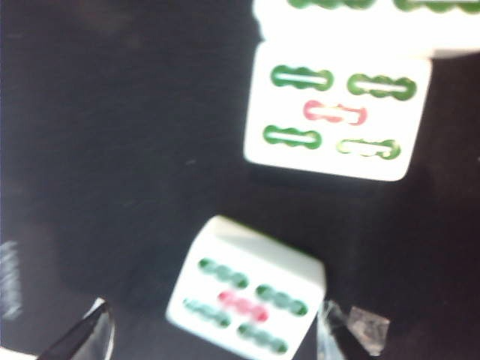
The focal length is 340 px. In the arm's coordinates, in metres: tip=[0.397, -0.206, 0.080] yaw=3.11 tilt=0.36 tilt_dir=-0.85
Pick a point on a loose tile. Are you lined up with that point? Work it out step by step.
Loose tile: pixel (246, 295)
Where the gripper would land: (229, 288)
Error right in the image ≈ 0.005 m
Error up in the image ≈ -0.002 m
Image right, in the arm's axes = (cos(yaw), sin(yaw)) = (cos(3.11), sin(3.11)) = (-1.000, 0.032)
Image up, in the arm's axes = (-sin(yaw), cos(yaw)) = (-0.032, -1.000)
Move = error right × image right + error up × image up = 0.005 × (-1.000, 0.032) + (-0.002) × (-0.032, -1.000) = (-0.005, 0.002) m
Goal = tip + move = (0.397, -0.206) + (-0.005, 0.002) = (0.392, -0.204) m
Distance to move = √((-0.005)² + 0.002²) = 0.005 m
Lined up (within 0.02 m)? 0.005 < 0.02, so yes
